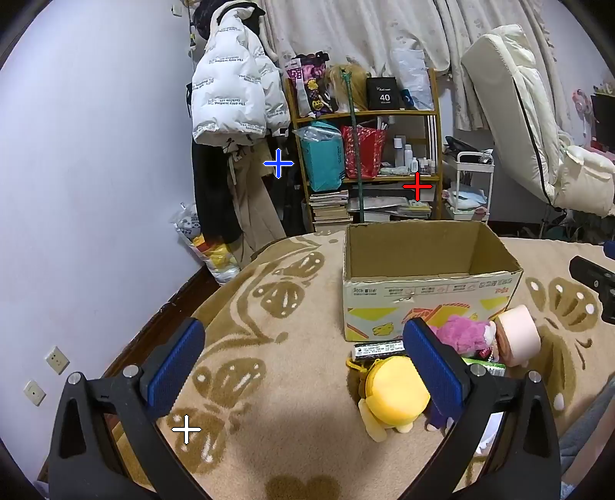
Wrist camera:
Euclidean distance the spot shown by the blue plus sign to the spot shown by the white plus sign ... 1.197 meters.
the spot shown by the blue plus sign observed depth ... 1.190 meters.
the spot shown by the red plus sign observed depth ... 1.101 meters.
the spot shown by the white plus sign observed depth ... 0.217 meters.
